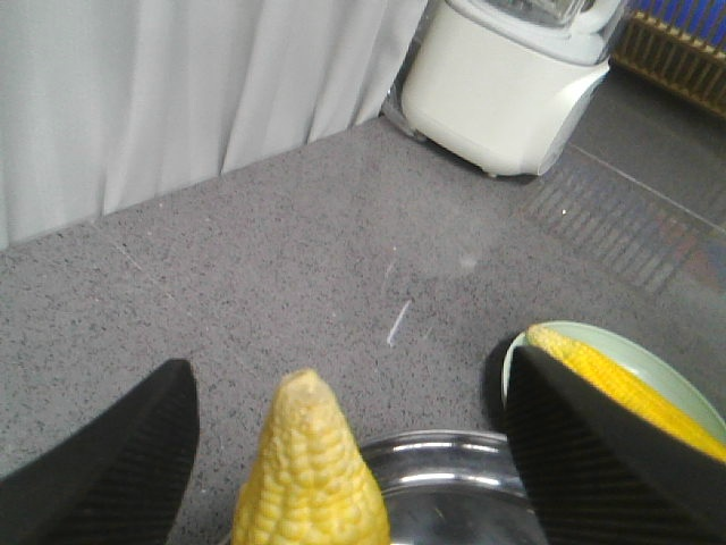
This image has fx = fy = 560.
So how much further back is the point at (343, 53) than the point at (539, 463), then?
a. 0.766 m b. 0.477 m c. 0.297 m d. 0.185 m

b. 0.477 m

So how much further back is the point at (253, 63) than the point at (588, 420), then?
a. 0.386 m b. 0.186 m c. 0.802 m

a. 0.386 m

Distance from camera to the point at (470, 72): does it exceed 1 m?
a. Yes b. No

b. No

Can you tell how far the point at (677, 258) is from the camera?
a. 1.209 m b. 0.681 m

b. 0.681 m

